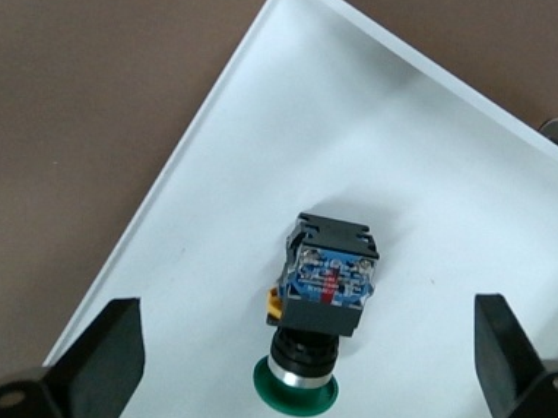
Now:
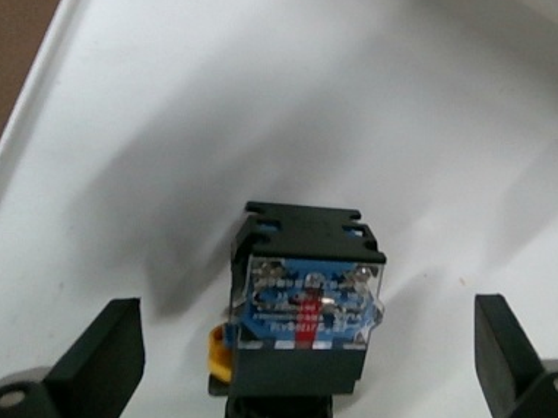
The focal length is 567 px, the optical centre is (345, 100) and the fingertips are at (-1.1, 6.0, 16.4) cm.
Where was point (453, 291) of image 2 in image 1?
[425, 285]
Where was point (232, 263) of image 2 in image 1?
[288, 248]
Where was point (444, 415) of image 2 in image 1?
[414, 368]
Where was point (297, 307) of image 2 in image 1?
[324, 278]
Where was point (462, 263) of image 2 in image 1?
[433, 268]
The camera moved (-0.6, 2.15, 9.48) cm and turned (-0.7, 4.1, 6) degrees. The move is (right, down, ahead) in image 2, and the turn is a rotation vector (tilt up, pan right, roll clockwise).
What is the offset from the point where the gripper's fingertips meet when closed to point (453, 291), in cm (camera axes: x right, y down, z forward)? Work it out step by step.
In image 1: (425, 285)
Lens distortion: small
With the camera's turn undone = (425, 285) rotated by (0.7, -4.1, -6) degrees = (402, 269)
Parallax in x = 402 - 453 = -51 px
Pixels from centre = 402 - 345 = 57 px
Depth = (focal length * move right - pixels from centre * move ahead) / parallax = (567 * (-0.6) - 57 * 9.48) / (-51) = (-340.2 - 540.36) / (-51) = -880.56 / (-51) = 17.3 cm
Right of the camera = (x - centre x) * depth / focal length = (453 - 345) * 17.3 / 567 = 3.3 cm
Down from the camera = (y - centre y) * depth / focal length = (291 - 100) * 17.3 / 567 = 5.8 cm
From the fingertips = (right, down, depth) - fingertips = (3.3, 5.8, 17.3) - (-1.1, 6.0, 16.4) = (4.4, -0.2, 0.9) cm
Would the fingertips close on that exact spot? maybe
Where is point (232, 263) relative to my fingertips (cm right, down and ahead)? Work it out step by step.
In image 1: (288, 248)
Lens distortion: small
With the camera's turn undone = (288, 248) rotated by (0.7, -4.1, -6) degrees = (263, 249)
Parallax in x = 263 - 232 = 31 px
Pixels from centre = 263 - 345 = -82 px
Depth = (focal length * move right - pixels from centre * move ahead) / parallax = (567 * (-0.6) - (-82) * 9.48) / 31 = (-340.2 - (-777.36)) / 31 = 437.16 / 31 = 14.1 cm
Right of the camera = (x - centre x) * depth / focal length = (232 - 345) * 14.1 / 567 = -2.8 cm
Down from the camera = (y - centre y) * depth / focal length = (263 - 100) * 14.1 / 567 = 4.1 cm
From the fingertips = (right, down, depth) - fingertips = (-2.8, 4.1, 14.1) - (-1.1, 6.0, 16.4) = (-1.7, -1.9, -2.3) cm
Would the fingertips close on that exact spot? no
